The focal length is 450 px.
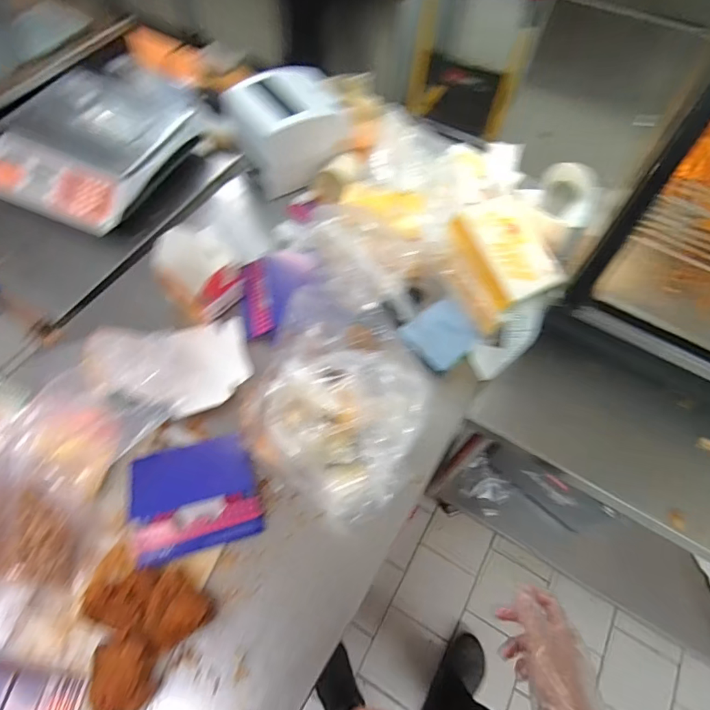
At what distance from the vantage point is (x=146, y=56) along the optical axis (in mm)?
1204

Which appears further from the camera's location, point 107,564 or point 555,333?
point 555,333

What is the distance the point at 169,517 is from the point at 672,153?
2.779 ft

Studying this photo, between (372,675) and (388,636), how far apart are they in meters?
0.11

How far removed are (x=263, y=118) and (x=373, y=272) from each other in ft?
1.48

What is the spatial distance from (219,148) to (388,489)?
0.91 meters

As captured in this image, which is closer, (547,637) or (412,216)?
(547,637)

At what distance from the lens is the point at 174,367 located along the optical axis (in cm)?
70.6

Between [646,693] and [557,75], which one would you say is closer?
[646,693]

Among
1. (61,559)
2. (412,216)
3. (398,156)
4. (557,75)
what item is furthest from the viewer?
(557,75)

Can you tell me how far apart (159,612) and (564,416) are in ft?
2.58

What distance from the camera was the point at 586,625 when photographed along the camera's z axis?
1.36 meters

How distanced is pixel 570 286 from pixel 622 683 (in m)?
1.29

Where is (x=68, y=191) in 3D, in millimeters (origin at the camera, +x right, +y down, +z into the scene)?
(-570, -326, 886)

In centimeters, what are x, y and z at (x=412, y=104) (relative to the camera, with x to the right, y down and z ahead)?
(29.7, -129.8, 230.7)

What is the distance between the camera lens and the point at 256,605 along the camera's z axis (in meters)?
0.63

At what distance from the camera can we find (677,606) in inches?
51.47

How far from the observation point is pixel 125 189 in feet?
2.91

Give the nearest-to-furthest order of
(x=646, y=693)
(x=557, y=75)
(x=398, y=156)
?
(x=398, y=156) < (x=646, y=693) < (x=557, y=75)

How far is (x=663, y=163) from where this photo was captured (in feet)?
1.90

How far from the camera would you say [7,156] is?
3.045 feet

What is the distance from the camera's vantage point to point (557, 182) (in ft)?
3.48

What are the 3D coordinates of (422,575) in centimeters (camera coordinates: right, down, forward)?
(21.6, 70.4, 142.2)
